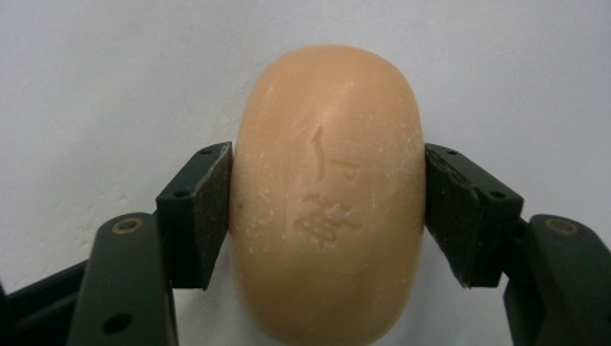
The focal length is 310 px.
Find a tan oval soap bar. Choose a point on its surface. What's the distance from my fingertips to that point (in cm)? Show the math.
Where the fingertips would meet: pixel (319, 159), depth ≈ 10.8 cm
Tan oval soap bar: pixel (327, 211), depth ≈ 8.0 cm
Ahead = object depth − fingertip depth = 8.0 − 10.8 = -2.8 cm
Right of the fingertips ≈ 0.1 cm
Down from the fingertips ≈ 1.4 cm
Straight-line distance = √(ahead² + right² + down²) = √((-2.8)² + 0.1² + 1.4²) = 3.1 cm
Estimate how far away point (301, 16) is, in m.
0.120
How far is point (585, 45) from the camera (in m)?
0.122
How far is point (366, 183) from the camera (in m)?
0.082
